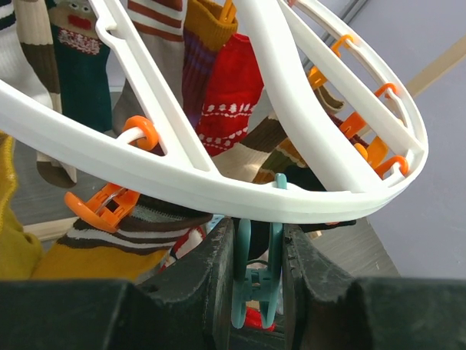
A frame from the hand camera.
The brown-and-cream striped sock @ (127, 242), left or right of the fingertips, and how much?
left by 7.1 centimeters
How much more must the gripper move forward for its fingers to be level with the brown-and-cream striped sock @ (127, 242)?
1.2 centimeters
